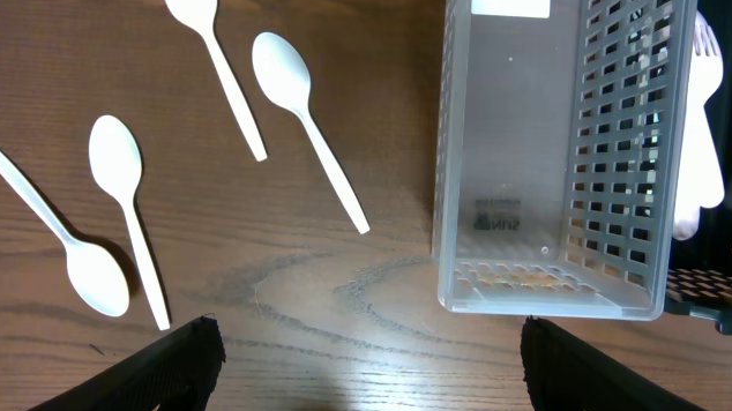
Could you figure out which of the spot at pixel column 401, row 126 and the spot at pixel column 669, row 202 is farther away? Return JSON.
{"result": "spot at pixel column 401, row 126"}
In this picture, how far from the camera is the spot at pixel column 166, row 99? [cm] Return JSON.
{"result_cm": 28.2}
Depth to the spot at pixel column 256, row 121, please. [cm] Return JSON.
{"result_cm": 28.5}
Looking at this photo, what's the depth of the spot at pixel column 105, row 233? [cm] Return JSON.
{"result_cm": 28.7}
how far away is the spot at pixel column 135, row 237 from the camera in this shot
[cm] Return JSON.
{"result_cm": 28.7}
Are the camera and the spot at pixel column 164, row 286 separated by more than 58 centimeters? Return JSON.
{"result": false}
